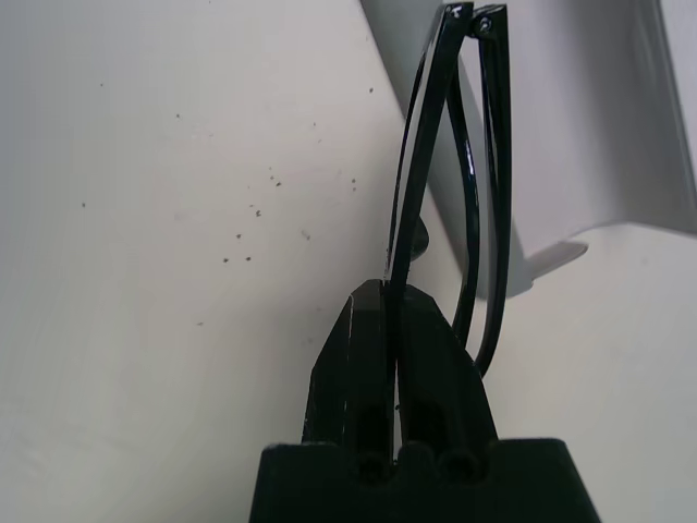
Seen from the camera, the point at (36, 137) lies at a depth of 166mm.
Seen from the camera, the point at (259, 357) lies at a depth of 205mm.
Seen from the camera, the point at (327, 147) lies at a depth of 191mm.
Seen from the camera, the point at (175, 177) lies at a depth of 180mm.
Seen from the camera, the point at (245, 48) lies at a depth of 175mm.
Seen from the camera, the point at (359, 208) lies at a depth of 201mm.
